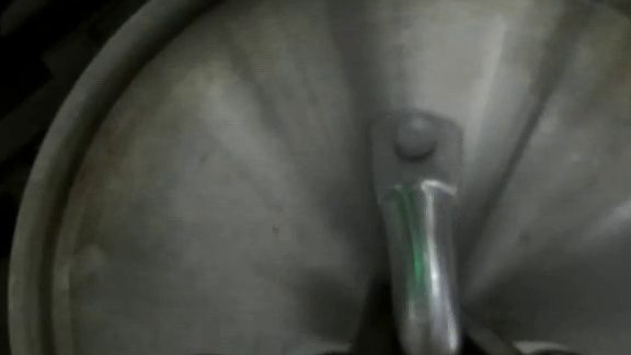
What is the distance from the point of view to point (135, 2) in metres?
0.226

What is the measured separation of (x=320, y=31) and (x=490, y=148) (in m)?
0.045

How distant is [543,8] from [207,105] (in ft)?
0.252

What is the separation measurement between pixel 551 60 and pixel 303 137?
0.056 m

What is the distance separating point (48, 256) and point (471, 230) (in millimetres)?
97

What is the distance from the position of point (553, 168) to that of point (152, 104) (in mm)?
91

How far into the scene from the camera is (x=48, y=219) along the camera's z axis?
18.3 centimetres

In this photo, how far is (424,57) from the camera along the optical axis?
7.13 inches

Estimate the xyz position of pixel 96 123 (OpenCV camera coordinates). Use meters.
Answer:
(-0.051, -0.012, 0.184)

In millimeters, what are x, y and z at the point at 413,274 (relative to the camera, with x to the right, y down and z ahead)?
(19, 19, 158)

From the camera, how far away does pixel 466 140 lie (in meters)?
0.179

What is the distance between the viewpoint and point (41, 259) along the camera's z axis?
18.3 cm

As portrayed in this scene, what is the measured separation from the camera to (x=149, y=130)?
18.4 centimetres

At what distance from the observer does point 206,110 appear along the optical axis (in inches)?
7.23

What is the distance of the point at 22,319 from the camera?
18.1 centimetres

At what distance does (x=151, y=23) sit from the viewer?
0.587 ft

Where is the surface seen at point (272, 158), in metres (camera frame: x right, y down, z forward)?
(-0.010, -0.004, 0.182)

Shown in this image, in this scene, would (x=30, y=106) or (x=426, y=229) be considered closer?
(x=426, y=229)

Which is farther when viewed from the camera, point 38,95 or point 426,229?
point 38,95

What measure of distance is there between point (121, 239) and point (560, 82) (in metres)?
0.105
